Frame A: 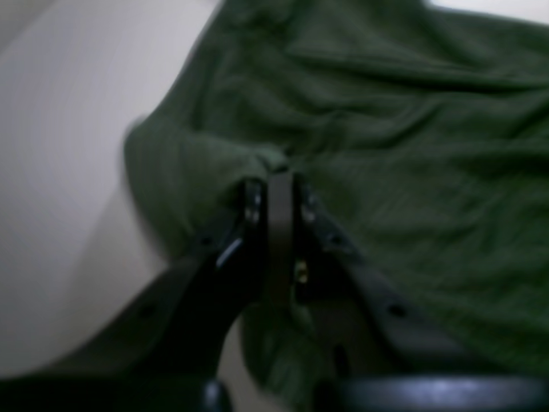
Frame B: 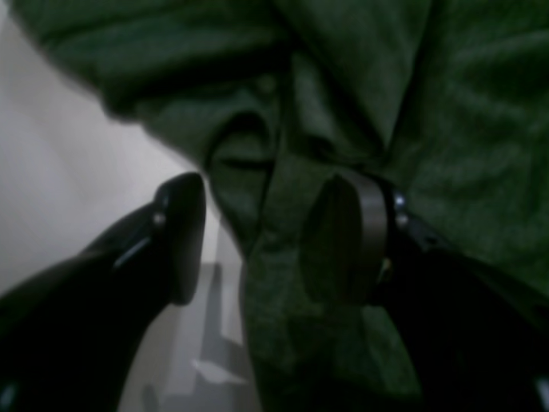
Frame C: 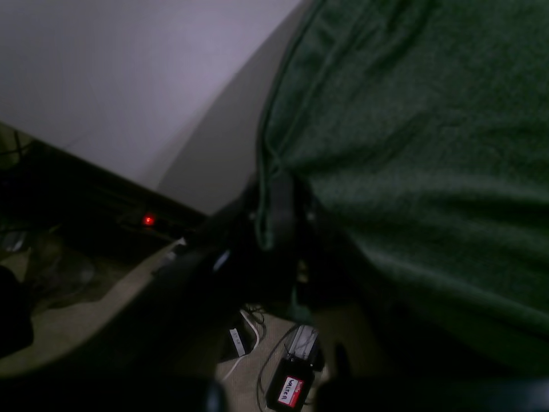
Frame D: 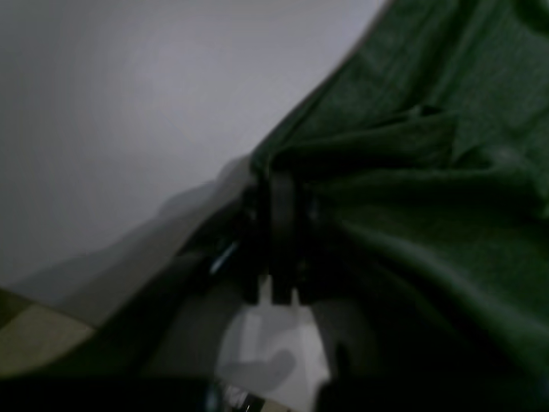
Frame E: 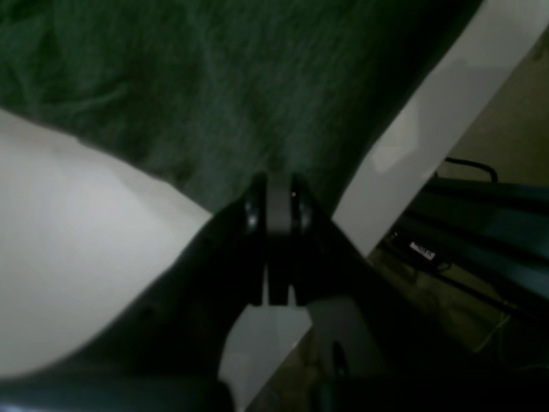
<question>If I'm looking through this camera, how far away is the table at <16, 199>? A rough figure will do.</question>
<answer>13 cm</answer>
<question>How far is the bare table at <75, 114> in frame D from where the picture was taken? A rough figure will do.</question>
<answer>10 cm</answer>
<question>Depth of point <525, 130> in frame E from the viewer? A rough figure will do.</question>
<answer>83 cm</answer>
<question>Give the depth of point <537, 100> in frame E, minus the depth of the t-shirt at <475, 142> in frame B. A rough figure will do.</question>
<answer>69 cm</answer>
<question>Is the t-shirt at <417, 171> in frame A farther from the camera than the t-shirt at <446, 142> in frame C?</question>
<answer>Yep</answer>
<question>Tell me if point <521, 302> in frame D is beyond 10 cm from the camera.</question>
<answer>Yep</answer>
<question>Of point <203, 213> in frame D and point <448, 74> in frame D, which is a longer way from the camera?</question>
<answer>Point <448, 74> in frame D</answer>
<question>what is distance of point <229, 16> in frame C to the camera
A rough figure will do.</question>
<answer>17 cm</answer>
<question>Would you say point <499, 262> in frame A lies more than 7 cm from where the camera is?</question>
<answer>Yep</answer>
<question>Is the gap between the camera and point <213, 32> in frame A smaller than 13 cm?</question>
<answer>Nope</answer>
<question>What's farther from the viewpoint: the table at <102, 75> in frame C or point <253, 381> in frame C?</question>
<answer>Point <253, 381> in frame C</answer>
